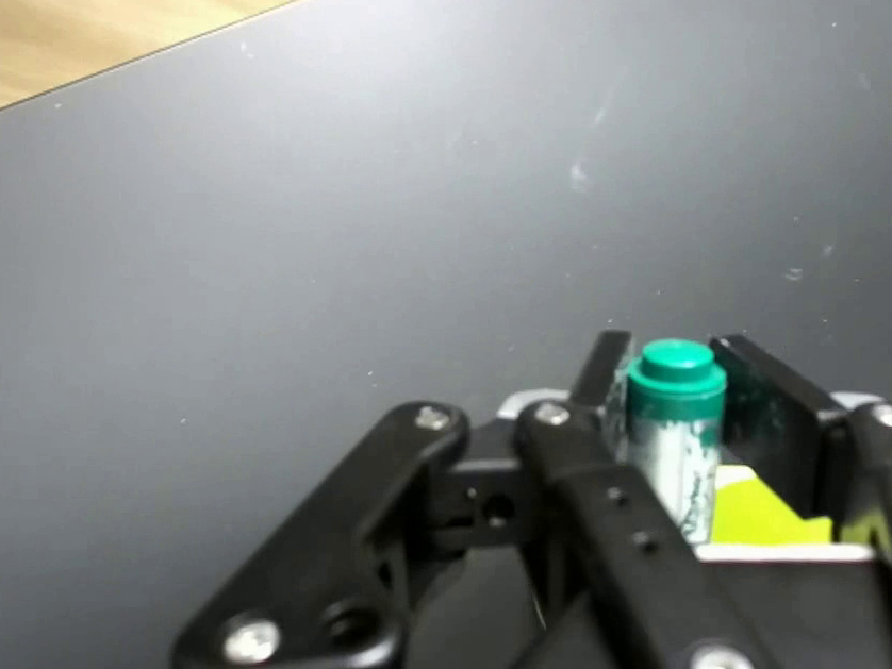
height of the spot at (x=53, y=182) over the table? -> Its height is 0.0 centimetres.
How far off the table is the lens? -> The camera is at 30.6 centimetres.
